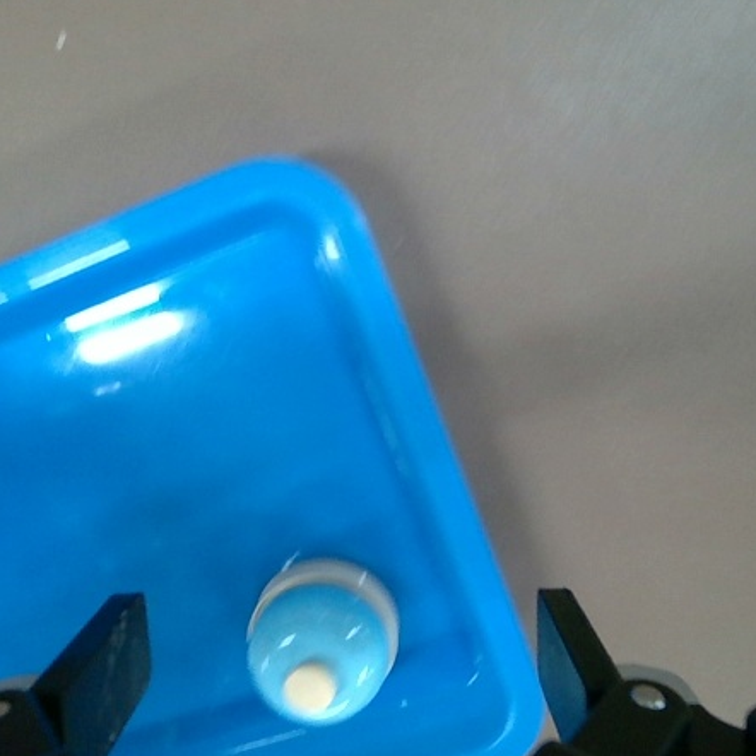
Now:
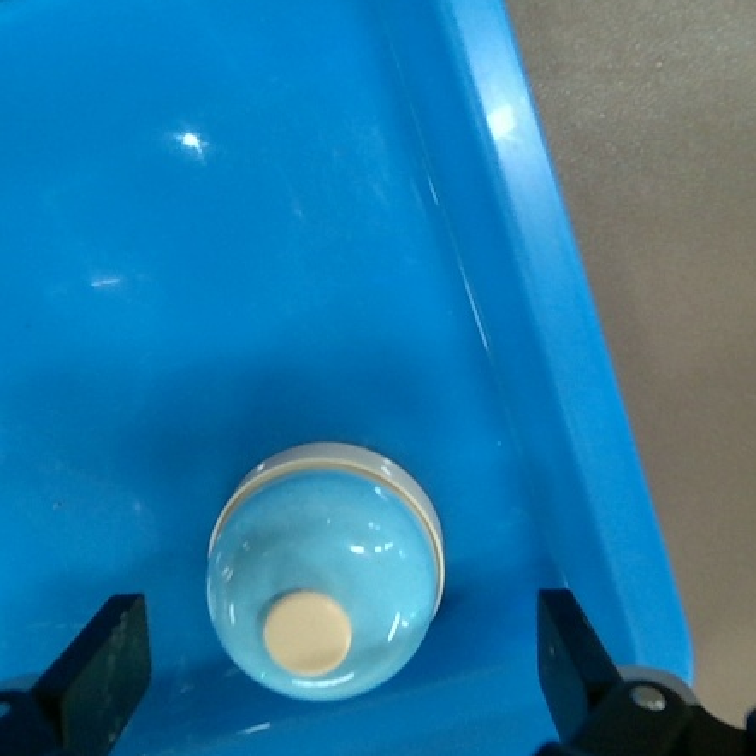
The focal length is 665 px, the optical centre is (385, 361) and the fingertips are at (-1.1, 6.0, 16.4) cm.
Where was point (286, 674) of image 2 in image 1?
[297, 711]
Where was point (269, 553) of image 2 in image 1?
[289, 637]
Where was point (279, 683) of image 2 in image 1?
[293, 716]
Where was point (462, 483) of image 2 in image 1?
[407, 581]
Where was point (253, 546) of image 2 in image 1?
[280, 632]
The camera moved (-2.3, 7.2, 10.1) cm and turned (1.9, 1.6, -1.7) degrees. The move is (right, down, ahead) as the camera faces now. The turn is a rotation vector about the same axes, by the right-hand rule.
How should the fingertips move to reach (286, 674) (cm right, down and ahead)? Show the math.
In image 1: (297, 711)
Lens distortion: small
Corrected for the turn = (297, 711) rotated by (-1.9, -1.6, 1.7) degrees = (265, 738)
Disparity in y = 738 - 674 = 64 px
Pixels from centre = 738 - 361 = 377 px
Depth = (focal length × move down - pixels from centre × move ahead) / disparity = (665 × 7.2 - 377 × 10.1) / 64 = (4788 - 3807.7) / 64 = 980.3 / 64 = 15.3 cm
Right of the camera = (x - centre x) × depth / focal length = (286 - 385) × 15.3 / 665 = -2.3 cm
Down from the camera = (y - centre y) × depth / focal length = (674 - 361) × 15.3 / 665 = 7.2 cm
Offset = (right, down, depth) - fingertips = (-2.3, 7.2, 15.3) - (-1.1, 6.0, 16.4) = (-1.2, 1.2, -1.1) cm
Between the fingers? maybe
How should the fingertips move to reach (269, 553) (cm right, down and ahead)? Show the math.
In image 1: (289, 637)
Lens distortion: small
Corrected for the turn = (289, 637) rotated by (-1.9, -1.6, 1.7) degrees = (260, 661)
Disparity in y = 661 - 553 = 108 px
Pixels from centre = 661 - 361 = 300 px
Depth = (focal length × move down - pixels from centre × move ahead) / disparity = (665 × 7.2 - 300 × 10.1) / 108 = (4788 - 3030) / 108 = 1758 / 108 = 16.3 cm
Right of the camera = (x - centre x) × depth / focal length = (269 - 385) × 16.3 / 665 = -2.8 cm
Down from the camera = (y - centre y) × depth / focal length = (553 - 361) × 16.3 / 665 = 4.7 cm
Offset = (right, down, depth) - fingertips = (-2.8, 4.7, 16.3) - (-1.1, 6.0, 16.4) = (-1.7, -1.3, -0.1) cm
Between the fingers? maybe
